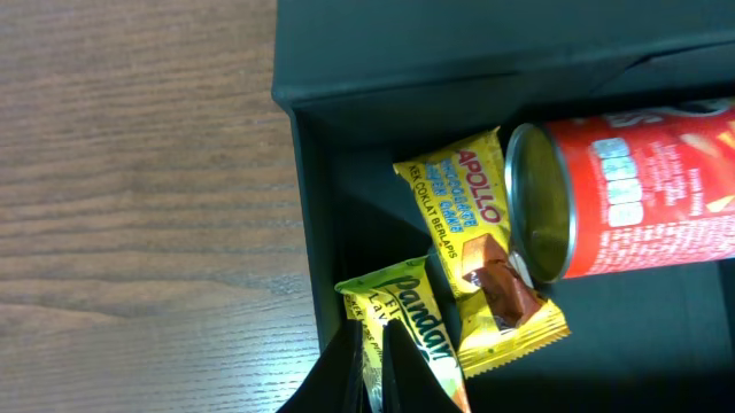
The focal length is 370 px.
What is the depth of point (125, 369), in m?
0.203
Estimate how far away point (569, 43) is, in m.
0.120
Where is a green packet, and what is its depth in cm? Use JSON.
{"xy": [388, 294], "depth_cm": 15.9}
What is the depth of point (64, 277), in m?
0.206
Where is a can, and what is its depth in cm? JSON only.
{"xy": [621, 177], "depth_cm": 12.6}
